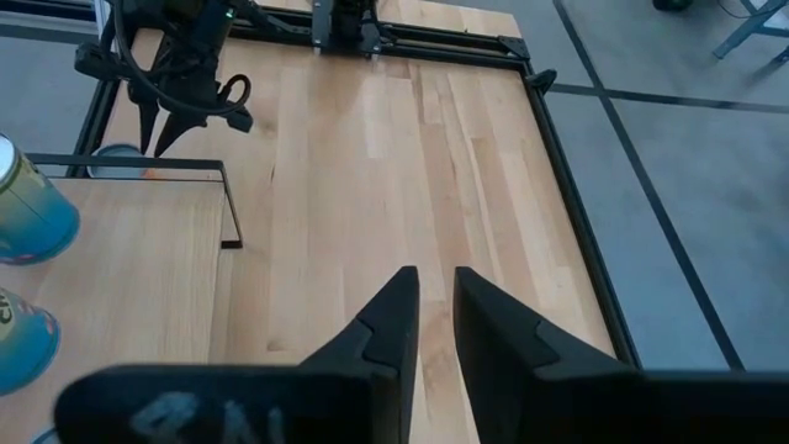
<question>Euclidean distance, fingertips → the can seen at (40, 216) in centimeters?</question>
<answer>~34.1 cm</answer>
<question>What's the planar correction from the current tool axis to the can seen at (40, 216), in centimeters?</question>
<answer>left 28.1 cm; down 4.8 cm</answer>
